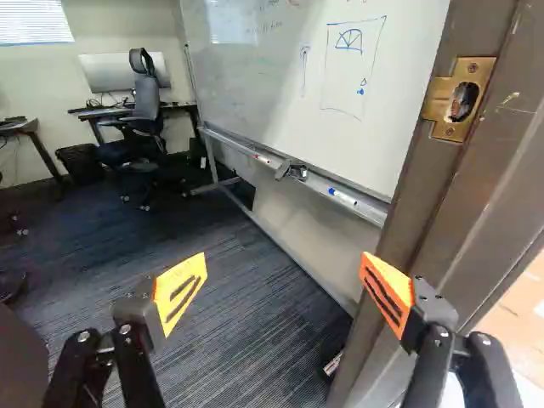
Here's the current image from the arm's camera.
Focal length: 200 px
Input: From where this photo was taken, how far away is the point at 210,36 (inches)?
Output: I'd estimate 44.7 inches.
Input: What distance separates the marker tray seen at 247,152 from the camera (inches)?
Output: Maybe 46.0 inches.
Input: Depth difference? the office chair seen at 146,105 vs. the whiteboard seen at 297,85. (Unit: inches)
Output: About 39.3 inches.
